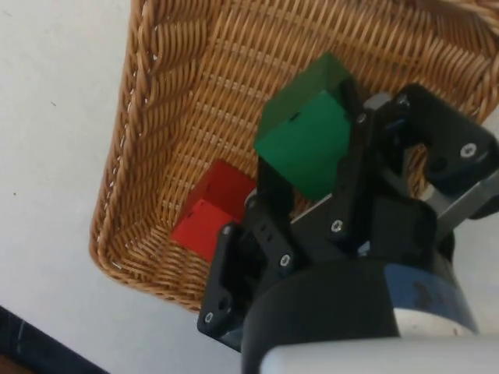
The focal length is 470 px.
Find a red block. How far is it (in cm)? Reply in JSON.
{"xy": [214, 204], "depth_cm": 31.1}
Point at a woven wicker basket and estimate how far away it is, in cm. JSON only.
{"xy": [205, 61], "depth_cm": 30.7}
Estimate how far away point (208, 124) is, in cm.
33.6
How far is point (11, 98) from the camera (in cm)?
36.7
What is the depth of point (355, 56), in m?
0.29
